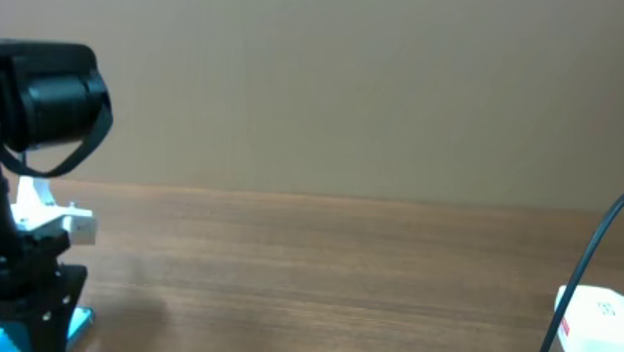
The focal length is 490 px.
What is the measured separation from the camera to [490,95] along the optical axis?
56.7 cm

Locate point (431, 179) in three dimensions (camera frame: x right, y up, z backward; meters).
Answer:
(0.154, -0.004, -0.618)

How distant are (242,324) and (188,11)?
38.6 cm

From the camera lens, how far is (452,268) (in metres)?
0.476

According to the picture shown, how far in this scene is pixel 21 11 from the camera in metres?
0.651

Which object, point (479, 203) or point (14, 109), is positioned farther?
point (479, 203)

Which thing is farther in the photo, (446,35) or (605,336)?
(446,35)

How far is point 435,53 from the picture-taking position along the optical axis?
1.850 feet

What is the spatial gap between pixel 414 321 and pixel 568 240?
24.0 cm

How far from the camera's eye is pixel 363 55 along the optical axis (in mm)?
582

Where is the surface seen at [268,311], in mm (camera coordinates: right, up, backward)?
(-37, -118, -420)

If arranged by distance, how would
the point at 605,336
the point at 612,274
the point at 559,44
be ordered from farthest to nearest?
the point at 559,44 → the point at 612,274 → the point at 605,336

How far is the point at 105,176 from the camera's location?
715mm

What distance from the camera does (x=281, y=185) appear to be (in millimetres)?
664

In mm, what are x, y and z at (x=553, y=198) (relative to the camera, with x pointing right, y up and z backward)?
(306, -28, -595)

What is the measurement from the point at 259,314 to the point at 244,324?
0.017 m

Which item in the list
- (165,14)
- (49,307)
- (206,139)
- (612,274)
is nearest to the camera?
(49,307)

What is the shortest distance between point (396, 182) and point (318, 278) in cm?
21.4

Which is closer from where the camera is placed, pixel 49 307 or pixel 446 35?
pixel 49 307

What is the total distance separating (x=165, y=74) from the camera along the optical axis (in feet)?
2.105

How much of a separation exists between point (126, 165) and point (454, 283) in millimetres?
478

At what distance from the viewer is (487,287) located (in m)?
0.443

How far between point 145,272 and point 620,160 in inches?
21.64
